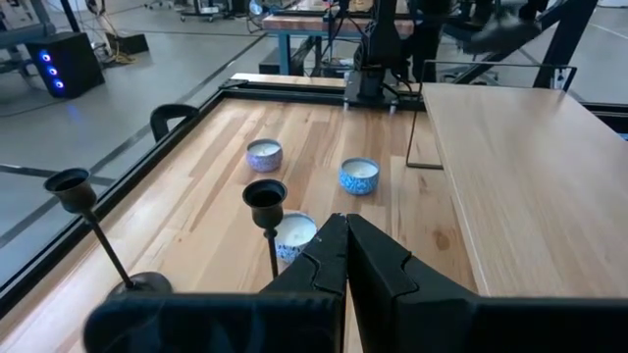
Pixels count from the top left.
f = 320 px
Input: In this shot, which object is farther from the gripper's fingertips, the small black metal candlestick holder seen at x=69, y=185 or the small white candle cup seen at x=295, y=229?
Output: The small white candle cup
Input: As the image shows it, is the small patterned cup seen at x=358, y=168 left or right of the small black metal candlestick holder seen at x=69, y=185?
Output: Right
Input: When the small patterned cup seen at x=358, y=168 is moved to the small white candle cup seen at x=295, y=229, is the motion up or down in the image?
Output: Down
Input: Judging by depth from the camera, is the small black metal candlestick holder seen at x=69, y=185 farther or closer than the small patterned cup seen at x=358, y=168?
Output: Closer
